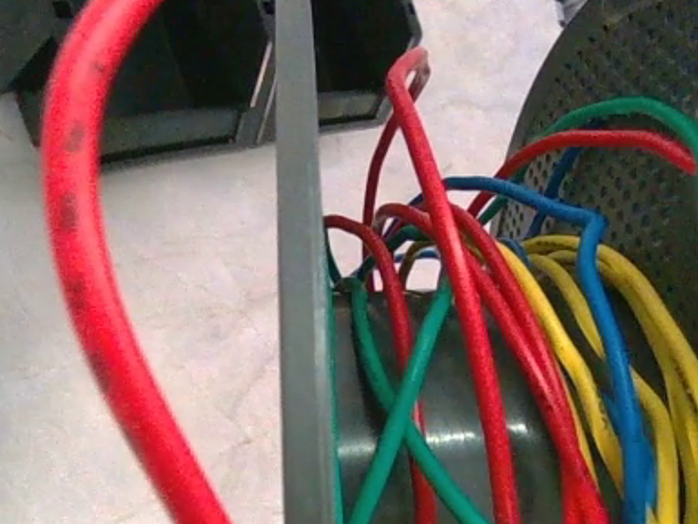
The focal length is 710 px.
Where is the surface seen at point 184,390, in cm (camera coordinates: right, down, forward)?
(-8.8, 6.9, 37.2)

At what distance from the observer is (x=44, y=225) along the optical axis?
0.340 meters

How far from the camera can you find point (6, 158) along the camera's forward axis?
1.099 ft

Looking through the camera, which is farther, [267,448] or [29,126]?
[267,448]

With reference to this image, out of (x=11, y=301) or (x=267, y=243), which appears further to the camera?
(x=267, y=243)

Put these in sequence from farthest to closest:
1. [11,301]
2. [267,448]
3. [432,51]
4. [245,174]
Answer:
[432,51] → [245,174] → [267,448] → [11,301]

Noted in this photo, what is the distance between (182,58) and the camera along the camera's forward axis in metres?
0.411

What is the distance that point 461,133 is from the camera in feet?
1.998

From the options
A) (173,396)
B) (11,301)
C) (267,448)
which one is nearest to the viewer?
(11,301)

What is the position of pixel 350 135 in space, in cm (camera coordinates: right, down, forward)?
(0.1, -8.8, 51.1)

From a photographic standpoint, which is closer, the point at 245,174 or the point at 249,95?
the point at 249,95

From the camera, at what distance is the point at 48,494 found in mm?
312

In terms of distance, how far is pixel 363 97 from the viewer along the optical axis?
0.457 m

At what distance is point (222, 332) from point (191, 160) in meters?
0.100

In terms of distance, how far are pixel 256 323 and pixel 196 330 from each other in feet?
0.135

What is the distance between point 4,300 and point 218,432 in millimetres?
131

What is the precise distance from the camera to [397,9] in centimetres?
45.3

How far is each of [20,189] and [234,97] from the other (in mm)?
121

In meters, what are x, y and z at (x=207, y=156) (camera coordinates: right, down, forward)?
(-0.082, -0.061, 0.418)

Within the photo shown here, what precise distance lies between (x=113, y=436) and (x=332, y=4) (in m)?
0.310

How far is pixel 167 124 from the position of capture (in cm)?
35.1

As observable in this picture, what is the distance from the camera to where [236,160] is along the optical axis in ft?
1.421
